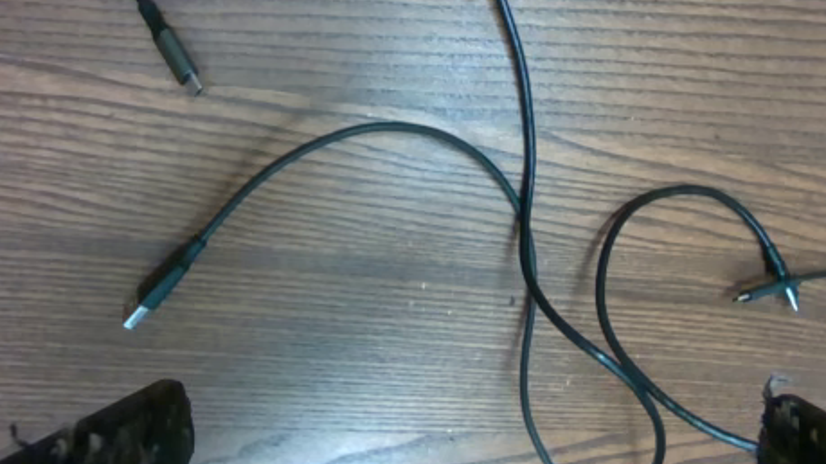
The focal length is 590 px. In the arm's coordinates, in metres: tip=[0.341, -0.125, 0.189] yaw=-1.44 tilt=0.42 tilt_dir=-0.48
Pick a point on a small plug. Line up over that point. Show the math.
Small plug: at (164, 279)
Where the gripper would land: (382, 236)
Gap right in the image ≈ -0.096 m
Gap up in the image ≈ -0.016 m
Image right, in the arm's axes = (cos(yaw), sin(yaw)) = (cos(-1.44), sin(-1.44)) = (0.130, -0.991)
Image up, in the arm's axes = (-sin(yaw), cos(yaw)) = (0.991, 0.130)
Move = gap right × image right + gap up × image up = -0.096 × (0.130, -0.991) + (-0.016) × (0.991, 0.130) = (-0.028, 0.093) m
New position = tip + move = (0.341, -0.125) + (-0.028, 0.093) = (0.313, -0.032) m
Length of the move = √((-0.028)² + 0.093²) = 0.097 m
Already lined up (within 0.02 m)? 0.097 ≥ 0.02, so no
